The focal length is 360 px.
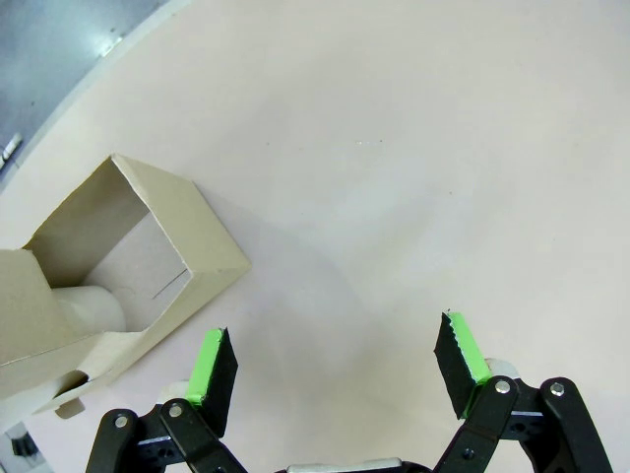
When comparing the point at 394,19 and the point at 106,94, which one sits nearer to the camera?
the point at 394,19

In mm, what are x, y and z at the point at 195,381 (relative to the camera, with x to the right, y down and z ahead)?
(-38, 44, 103)

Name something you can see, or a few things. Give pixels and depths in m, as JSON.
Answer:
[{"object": "carrier", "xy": [212, 237], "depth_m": 0.215}]

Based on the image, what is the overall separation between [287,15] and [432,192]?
18.8 cm

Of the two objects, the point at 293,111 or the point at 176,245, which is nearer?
the point at 176,245

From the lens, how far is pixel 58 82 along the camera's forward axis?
1.435 metres

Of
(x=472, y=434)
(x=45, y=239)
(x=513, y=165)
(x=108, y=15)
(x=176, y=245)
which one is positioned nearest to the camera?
(x=472, y=434)

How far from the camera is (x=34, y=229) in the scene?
28.7 centimetres

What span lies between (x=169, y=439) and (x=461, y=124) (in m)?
0.251

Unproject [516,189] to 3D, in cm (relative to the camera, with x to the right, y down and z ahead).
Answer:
(14.3, -3.7, 22.5)

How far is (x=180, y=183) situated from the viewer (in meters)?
0.227

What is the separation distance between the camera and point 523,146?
22.5cm

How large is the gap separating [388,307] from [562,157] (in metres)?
0.176

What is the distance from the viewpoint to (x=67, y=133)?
286mm

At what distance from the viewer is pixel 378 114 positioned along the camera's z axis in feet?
0.795

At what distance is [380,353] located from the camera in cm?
23.4

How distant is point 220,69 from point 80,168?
16.0 cm

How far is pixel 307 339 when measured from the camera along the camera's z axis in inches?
9.52
